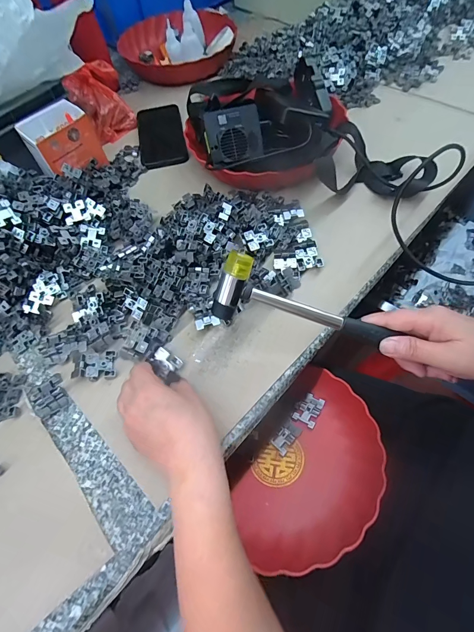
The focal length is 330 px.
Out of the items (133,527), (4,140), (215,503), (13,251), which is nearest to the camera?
(215,503)

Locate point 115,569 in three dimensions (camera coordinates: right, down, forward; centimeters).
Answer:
(-10.4, 21.8, 28.4)

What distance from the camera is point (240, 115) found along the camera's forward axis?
457mm

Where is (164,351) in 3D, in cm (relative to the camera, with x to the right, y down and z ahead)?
(-8.0, 4.0, 36.3)

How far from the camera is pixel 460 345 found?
0.27 meters

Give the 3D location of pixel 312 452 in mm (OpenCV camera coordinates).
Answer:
(100, 182, 438)

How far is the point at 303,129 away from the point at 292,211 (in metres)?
0.12

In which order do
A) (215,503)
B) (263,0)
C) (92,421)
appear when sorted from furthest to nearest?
1. (263,0)
2. (92,421)
3. (215,503)

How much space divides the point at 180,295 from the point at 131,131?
1.325 ft

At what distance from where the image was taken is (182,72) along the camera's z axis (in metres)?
0.66

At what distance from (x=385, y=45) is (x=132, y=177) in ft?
1.82

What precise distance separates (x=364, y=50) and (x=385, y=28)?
0.08 meters

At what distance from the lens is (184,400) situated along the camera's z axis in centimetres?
28.8

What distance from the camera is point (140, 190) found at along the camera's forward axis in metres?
0.54

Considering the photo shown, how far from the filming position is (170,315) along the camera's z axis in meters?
0.39

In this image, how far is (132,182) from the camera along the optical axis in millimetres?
538

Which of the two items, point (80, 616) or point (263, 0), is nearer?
point (80, 616)

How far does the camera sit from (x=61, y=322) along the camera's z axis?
411 mm

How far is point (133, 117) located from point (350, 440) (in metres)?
0.66

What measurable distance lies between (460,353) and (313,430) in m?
0.24

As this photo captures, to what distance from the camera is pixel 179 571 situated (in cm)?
24.2

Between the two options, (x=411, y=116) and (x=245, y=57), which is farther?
(x=245, y=57)

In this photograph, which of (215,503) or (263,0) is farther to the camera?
(263,0)
